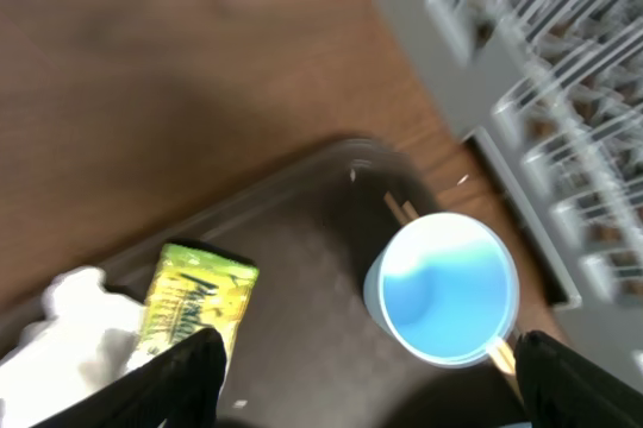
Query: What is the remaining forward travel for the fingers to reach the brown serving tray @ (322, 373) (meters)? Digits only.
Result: 0.111
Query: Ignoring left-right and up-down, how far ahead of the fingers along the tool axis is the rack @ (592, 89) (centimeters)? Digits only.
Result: 29.1
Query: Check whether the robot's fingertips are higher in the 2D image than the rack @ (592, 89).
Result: no
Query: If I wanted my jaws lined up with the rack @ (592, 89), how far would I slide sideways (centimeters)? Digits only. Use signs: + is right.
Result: 19.7
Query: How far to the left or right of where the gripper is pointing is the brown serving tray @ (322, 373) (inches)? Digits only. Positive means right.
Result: -1.3
